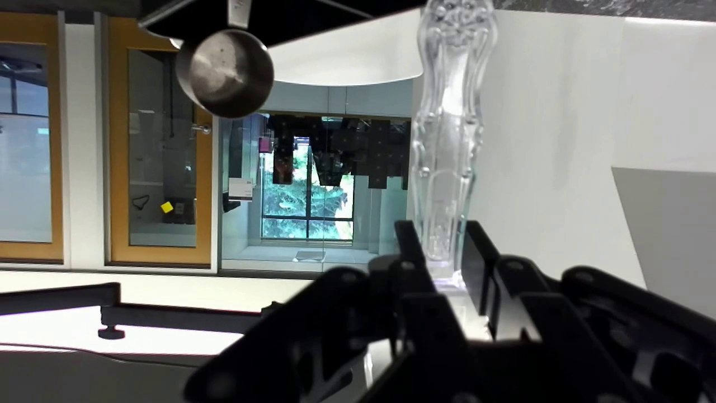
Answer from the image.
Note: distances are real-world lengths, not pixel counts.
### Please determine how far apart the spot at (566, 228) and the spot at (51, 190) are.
around 436.7 cm

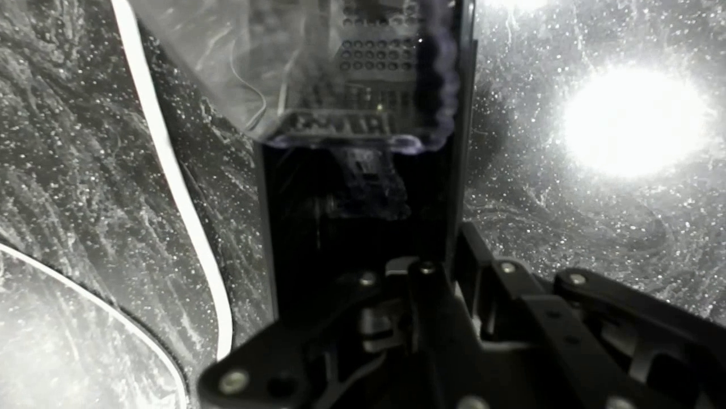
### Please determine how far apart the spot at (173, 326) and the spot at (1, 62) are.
around 20.4 cm

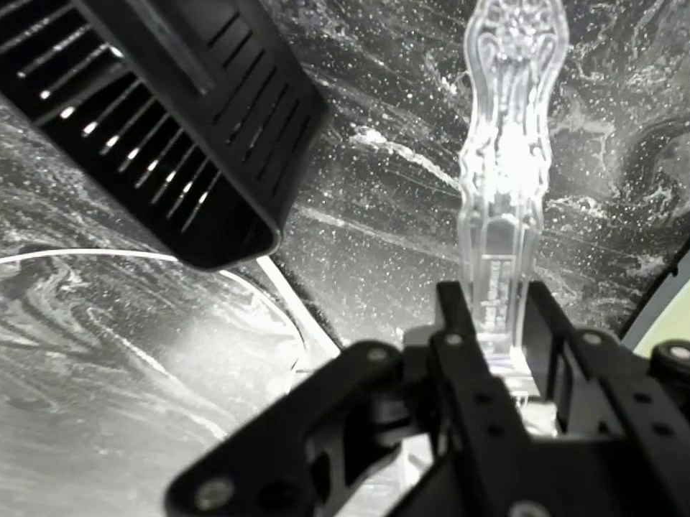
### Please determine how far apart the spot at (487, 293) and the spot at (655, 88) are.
around 19.9 cm

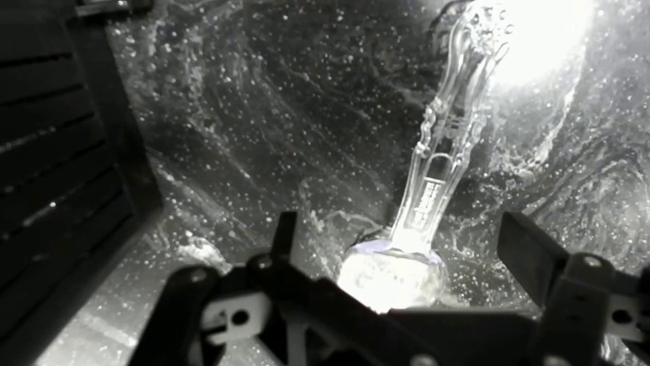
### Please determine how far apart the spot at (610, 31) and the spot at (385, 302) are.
around 16.2 cm

